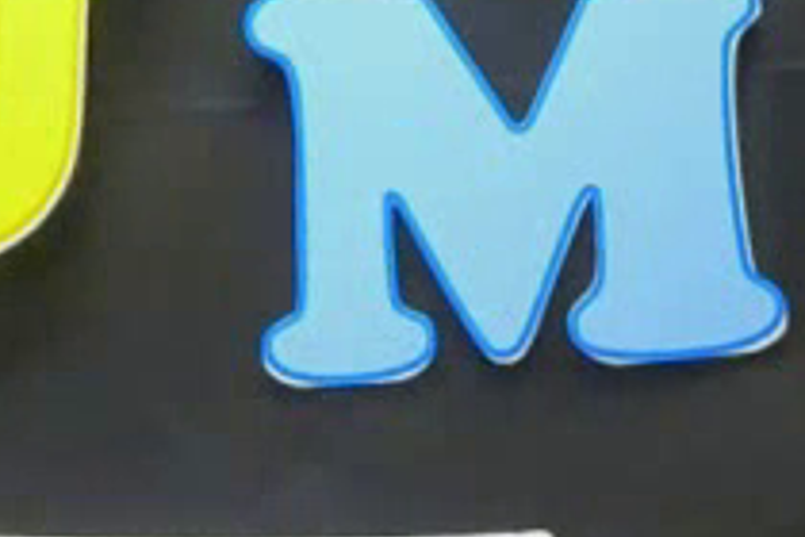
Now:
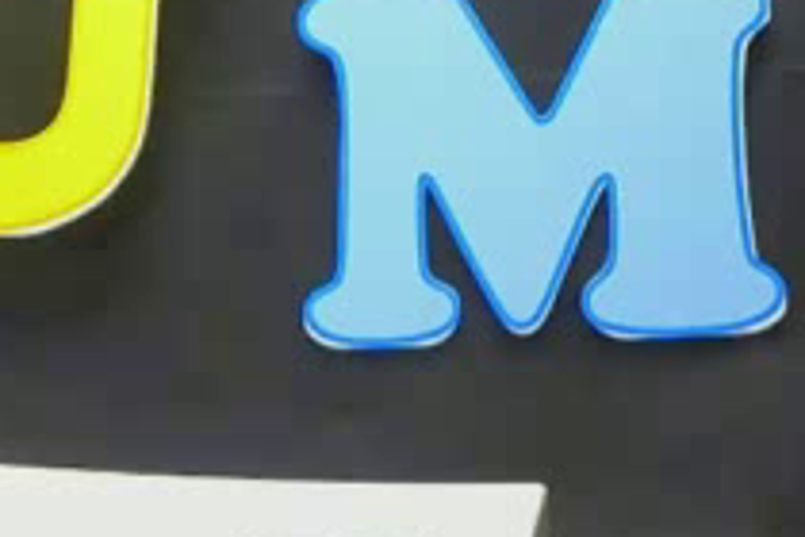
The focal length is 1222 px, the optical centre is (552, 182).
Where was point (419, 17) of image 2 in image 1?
[379, 18]
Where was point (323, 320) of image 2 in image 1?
[284, 355]
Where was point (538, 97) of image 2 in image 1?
[513, 104]
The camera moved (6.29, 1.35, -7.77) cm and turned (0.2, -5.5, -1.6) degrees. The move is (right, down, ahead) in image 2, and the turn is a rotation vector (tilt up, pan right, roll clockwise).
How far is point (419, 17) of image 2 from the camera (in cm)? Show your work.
Same point in image 1: (379, 18)
Lens distortion: too large to triangulate
Estimated depth ≈ 89.1 cm
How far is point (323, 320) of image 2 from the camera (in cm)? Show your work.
Same point in image 1: (284, 355)
Lens distortion: too large to triangulate
Estimated depth ≈ 86.1 cm
